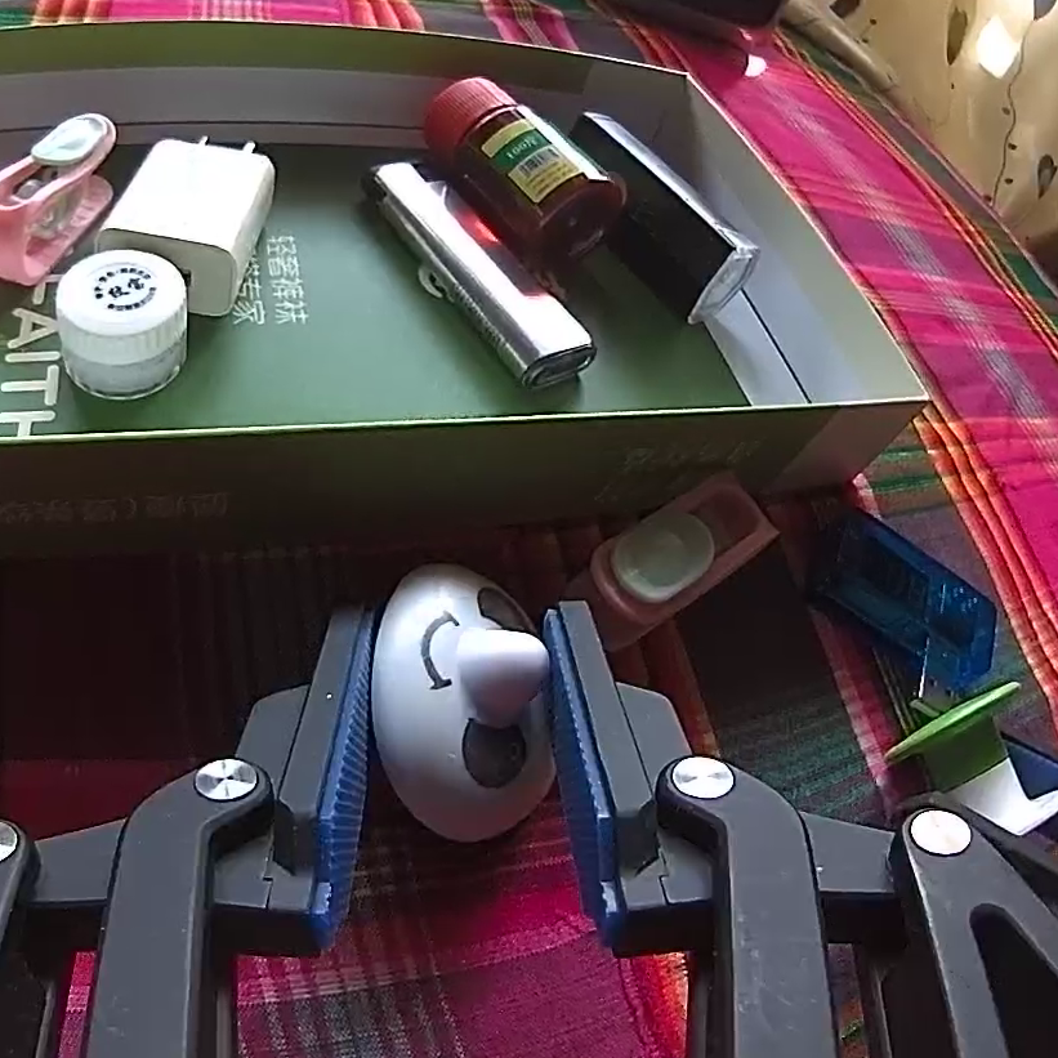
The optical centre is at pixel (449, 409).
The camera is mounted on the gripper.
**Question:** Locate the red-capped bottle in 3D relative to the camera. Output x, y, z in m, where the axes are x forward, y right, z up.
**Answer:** (0.195, 0.014, 0.067)

